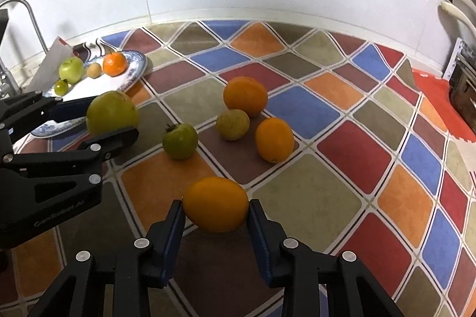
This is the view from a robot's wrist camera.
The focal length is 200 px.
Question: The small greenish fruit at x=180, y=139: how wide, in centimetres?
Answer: Roughly 2.9 cm

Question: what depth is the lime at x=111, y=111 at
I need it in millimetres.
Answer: Roughly 144 mm

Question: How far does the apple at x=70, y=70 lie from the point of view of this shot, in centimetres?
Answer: Roughly 25.9 cm

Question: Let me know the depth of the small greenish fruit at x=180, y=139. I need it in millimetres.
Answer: Roughly 154 mm

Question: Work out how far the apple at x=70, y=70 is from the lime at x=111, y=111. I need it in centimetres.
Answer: Roughly 22.4 cm

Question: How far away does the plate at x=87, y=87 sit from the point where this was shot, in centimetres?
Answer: Roughly 26.8 cm

